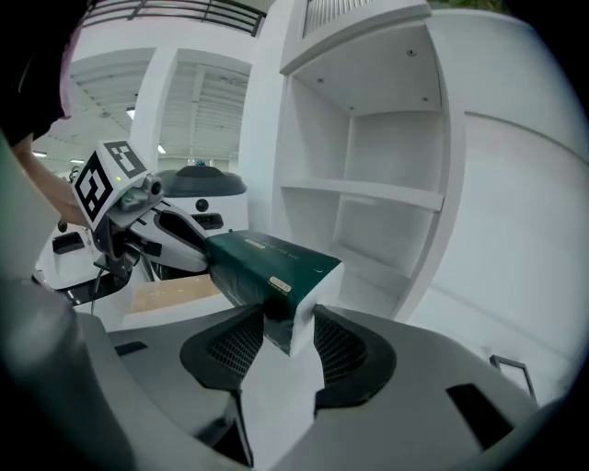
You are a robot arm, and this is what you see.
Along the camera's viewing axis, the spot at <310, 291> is 9 cm out.
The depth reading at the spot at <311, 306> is 10 cm.
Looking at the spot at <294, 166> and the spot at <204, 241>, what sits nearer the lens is the spot at <204, 241>.
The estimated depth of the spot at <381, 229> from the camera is 34 cm.
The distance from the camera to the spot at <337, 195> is 40 cm.
